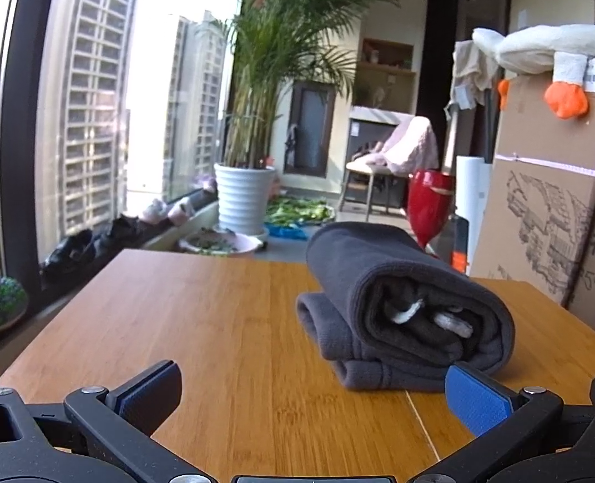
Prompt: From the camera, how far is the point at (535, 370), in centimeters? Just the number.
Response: 28

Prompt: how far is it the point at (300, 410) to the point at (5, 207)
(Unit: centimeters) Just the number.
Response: 90

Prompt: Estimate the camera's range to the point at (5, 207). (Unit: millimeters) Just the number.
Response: 793

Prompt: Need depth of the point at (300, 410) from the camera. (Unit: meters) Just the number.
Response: 0.23

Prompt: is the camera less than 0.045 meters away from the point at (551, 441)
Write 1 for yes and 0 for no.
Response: 0

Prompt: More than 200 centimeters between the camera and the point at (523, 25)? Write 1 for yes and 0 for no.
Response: 0

